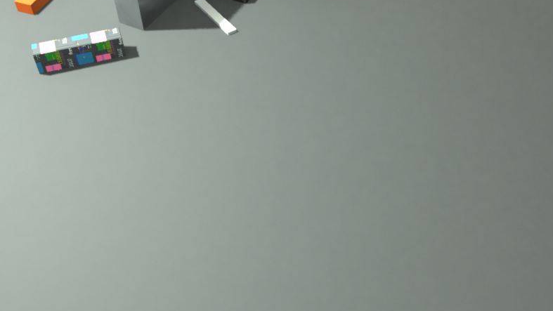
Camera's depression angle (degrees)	48
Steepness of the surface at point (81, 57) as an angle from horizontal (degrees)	90
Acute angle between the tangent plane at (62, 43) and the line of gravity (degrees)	90
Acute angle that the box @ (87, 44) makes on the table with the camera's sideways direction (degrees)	18
